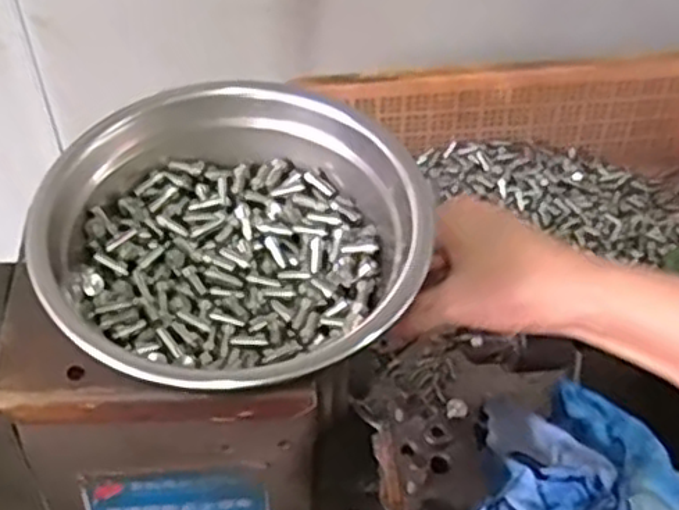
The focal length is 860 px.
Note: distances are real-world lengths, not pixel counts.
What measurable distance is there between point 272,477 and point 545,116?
1.518ft

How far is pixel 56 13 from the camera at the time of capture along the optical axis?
2.504 ft

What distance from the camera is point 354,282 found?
39.7cm

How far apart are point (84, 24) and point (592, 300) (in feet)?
1.892

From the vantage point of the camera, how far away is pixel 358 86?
740 mm

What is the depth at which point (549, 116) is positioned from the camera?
784mm

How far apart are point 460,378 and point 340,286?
155 mm

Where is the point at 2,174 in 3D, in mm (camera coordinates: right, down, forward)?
(-378, -91, 932)

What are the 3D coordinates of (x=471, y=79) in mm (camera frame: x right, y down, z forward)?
(111, -149, 756)

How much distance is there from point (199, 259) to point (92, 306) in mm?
56

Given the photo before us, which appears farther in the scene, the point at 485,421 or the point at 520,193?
the point at 520,193

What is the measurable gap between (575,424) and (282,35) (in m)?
0.515

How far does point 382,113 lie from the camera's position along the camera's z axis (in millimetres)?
761

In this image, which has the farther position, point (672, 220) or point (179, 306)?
point (672, 220)

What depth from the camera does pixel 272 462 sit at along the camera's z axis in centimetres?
44.3

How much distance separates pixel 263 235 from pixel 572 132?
460 millimetres

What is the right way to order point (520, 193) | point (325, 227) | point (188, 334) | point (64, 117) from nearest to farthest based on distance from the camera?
point (188, 334), point (325, 227), point (520, 193), point (64, 117)

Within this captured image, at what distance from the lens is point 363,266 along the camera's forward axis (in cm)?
39.6

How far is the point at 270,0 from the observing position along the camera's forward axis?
2.644 feet

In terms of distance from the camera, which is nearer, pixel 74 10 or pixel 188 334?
pixel 188 334

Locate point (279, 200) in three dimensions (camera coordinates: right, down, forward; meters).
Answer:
(-0.030, -0.027, 0.429)

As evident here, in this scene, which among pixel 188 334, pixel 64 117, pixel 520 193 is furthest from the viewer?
pixel 64 117

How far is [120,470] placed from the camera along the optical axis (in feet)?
1.421
